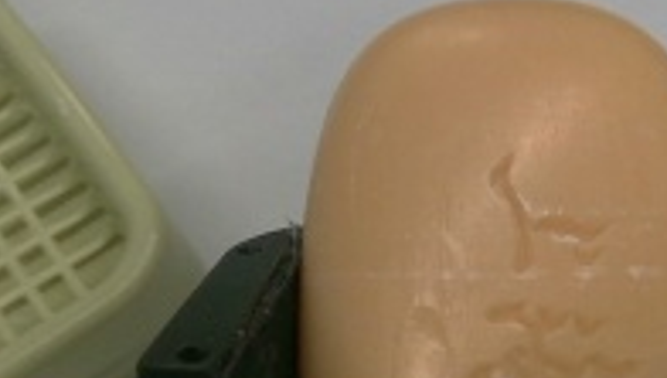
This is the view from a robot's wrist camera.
- If I'm looking through this camera, how far away is the peach oval soap bar @ (535,325)?
A: 0.073 meters B: 0.044 meters
- A
- If I'm looking through this camera, how far away is the spot at pixel (552,117)?
A: 0.082 meters B: 0.042 meters C: 0.159 meters D: 0.022 meters
- A
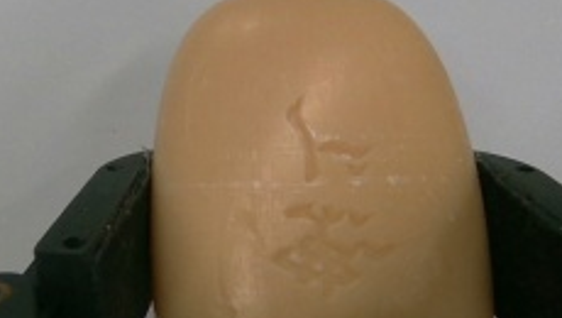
- If I'm looking through this camera, how far away is the soap @ (321,221)?
A: 0.020 meters B: 0.039 meters C: 0.077 meters
- C
- If I'm looking through this camera, how far away is the spot at pixel (287,280)?
A: 0.075 meters B: 0.118 meters
- A
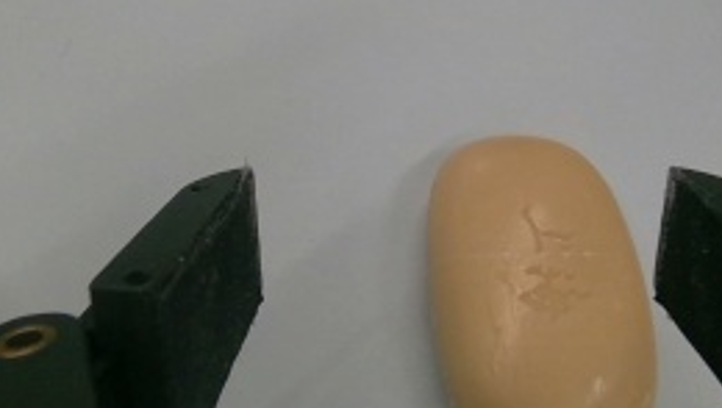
- If I'm looking through this camera, how far away is the spot at pixel (395,112)?
A: 0.132 meters B: 0.206 meters
- B
- If I'm looking through this camera, how far away is the spot at pixel (537,328)?
A: 0.098 meters B: 0.147 meters
- B
